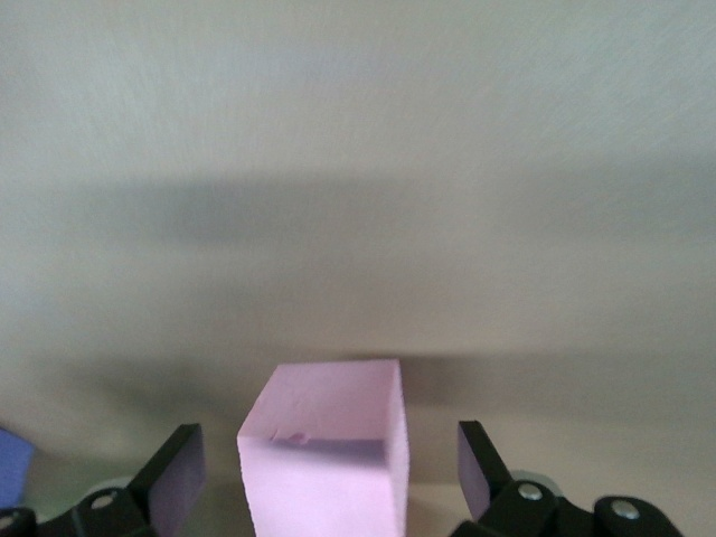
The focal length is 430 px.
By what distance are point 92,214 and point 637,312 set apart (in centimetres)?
26.3

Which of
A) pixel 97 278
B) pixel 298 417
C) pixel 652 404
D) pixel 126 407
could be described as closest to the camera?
pixel 298 417

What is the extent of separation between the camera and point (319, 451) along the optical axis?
152 millimetres

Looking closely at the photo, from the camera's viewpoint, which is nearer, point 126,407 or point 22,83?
point 22,83

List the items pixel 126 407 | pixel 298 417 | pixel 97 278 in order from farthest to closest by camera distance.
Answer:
pixel 126 407, pixel 97 278, pixel 298 417

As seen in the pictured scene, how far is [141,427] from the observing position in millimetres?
255

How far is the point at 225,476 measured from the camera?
0.832ft

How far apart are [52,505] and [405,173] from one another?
322mm

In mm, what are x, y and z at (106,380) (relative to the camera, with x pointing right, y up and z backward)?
(-148, -64, -250)

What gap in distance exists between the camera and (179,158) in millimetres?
202

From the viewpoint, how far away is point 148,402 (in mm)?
249

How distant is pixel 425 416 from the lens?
21.8 centimetres

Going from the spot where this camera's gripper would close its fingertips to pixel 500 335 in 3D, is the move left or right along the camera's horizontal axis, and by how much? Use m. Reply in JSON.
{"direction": "right", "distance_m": 0.075}

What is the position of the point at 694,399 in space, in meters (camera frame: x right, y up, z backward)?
(0.149, -0.058, -0.191)

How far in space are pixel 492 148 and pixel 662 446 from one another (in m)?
0.160

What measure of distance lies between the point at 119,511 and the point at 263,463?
6.3 cm

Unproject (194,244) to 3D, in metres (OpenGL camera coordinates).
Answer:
(-0.083, 0.013, -0.214)

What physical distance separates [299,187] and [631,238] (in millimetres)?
143

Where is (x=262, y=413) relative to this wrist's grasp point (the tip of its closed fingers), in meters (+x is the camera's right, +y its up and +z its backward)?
(-0.030, 0.001, -0.013)

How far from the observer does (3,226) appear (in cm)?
23.2

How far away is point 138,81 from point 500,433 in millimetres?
239

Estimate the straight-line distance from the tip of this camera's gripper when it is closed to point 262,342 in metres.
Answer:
0.075

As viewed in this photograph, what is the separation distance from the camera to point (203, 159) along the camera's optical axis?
0.657 feet

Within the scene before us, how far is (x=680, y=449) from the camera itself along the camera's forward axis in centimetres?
19.9

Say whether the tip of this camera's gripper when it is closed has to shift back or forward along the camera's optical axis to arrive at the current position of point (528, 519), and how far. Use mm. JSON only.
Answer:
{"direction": "back", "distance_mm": 69}

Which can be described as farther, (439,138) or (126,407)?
(126,407)
